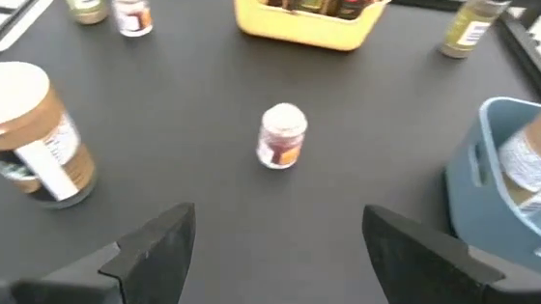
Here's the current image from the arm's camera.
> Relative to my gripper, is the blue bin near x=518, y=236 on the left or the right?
right
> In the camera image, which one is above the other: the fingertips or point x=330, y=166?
point x=330, y=166
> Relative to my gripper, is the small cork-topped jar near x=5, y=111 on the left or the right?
left
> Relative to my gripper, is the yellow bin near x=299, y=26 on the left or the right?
right
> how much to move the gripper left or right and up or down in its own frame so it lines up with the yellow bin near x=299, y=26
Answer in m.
right 0.05 metres; up 0.08 metres
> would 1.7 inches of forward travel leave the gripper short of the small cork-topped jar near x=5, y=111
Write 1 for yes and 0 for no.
1
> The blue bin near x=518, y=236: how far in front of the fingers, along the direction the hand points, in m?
roughly 0.10 metres
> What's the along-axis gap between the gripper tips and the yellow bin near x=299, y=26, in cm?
roughly 35 centimetres
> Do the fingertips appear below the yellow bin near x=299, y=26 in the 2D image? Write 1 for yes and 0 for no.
1
